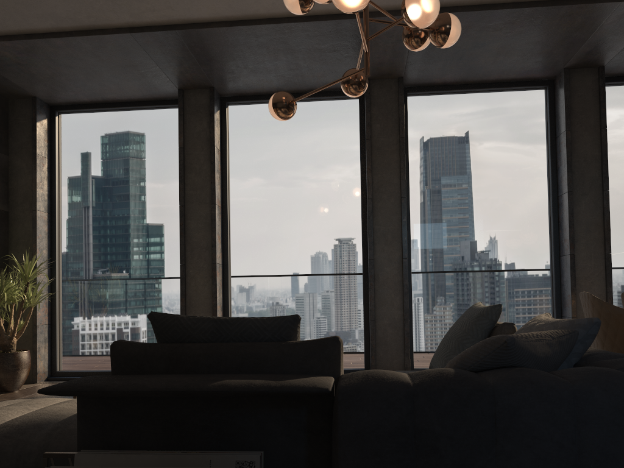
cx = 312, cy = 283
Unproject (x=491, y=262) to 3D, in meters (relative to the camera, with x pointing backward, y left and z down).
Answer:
(-5.49, -1.83, -0.21)

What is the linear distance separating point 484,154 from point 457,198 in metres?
0.53

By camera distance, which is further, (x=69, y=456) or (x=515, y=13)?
(x=515, y=13)

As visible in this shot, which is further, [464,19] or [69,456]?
[464,19]

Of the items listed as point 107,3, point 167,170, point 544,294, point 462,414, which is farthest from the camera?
point 167,170

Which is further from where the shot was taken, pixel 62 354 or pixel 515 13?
pixel 62 354

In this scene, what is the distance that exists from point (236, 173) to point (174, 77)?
44.0 inches

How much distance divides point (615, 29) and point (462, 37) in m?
1.24

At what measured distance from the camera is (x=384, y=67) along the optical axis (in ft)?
16.7

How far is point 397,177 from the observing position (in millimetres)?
5337

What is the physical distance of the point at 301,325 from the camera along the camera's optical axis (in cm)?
565

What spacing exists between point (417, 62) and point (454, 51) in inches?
14.3

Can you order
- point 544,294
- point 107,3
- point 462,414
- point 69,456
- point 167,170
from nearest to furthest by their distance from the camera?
1. point 462,414
2. point 69,456
3. point 107,3
4. point 544,294
5. point 167,170

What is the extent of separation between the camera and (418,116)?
18.4ft

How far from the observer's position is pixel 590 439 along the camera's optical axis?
4.61ft

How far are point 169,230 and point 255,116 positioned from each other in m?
1.53

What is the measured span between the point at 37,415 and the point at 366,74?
2343mm

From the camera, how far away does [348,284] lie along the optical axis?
5616 millimetres

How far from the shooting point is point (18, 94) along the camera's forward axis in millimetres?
5609

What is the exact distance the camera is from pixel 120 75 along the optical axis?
5.18 m

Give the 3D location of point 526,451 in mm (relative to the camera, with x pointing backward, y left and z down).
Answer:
(-1408, -560, 441)

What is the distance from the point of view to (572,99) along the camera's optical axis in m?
5.21

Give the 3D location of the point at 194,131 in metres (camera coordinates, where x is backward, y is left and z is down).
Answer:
(-5.53, 1.21, -1.56)
